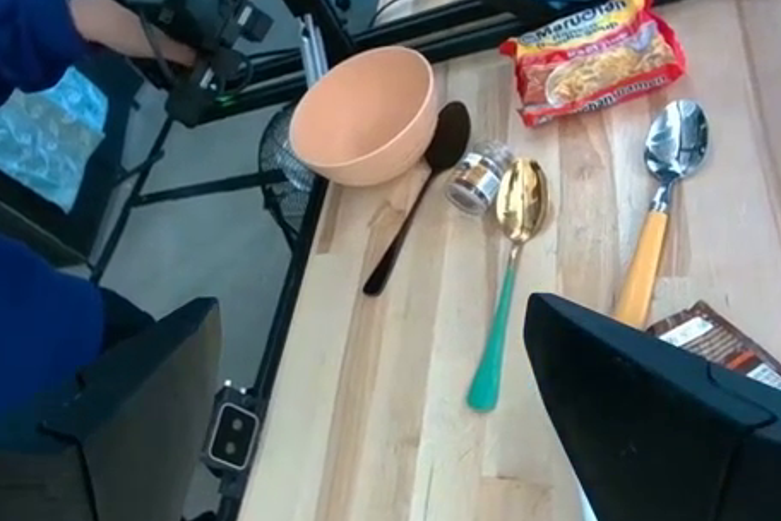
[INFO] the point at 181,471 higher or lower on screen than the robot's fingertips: lower
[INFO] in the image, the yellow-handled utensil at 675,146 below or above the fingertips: above
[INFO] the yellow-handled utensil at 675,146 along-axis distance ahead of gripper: 30.1 cm
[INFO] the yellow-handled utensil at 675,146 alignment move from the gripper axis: 23.7 cm to the right and 2.8 cm down
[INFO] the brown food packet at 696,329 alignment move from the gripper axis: 19.7 cm to the right and 10.8 cm down
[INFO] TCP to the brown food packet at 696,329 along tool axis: 18.0 cm
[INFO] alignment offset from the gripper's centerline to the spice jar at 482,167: 11.0 cm to the right and 5.6 cm down
